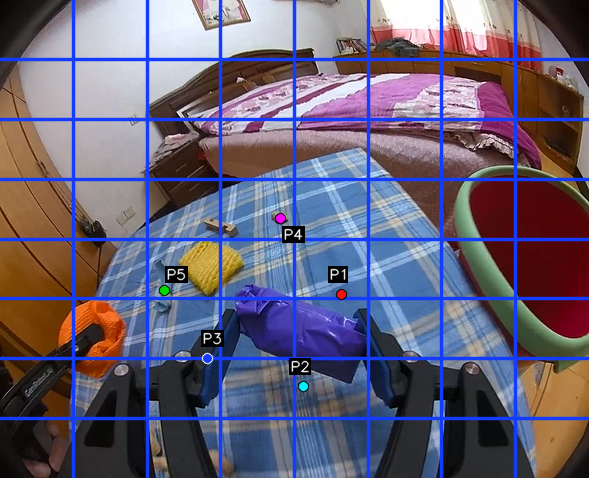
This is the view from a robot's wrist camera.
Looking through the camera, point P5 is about 25.1 cm away.
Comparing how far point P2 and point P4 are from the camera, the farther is point P4.
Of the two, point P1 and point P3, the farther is point P1.
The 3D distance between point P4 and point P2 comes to 19.5 cm.
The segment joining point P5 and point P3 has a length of 22.2 cm.
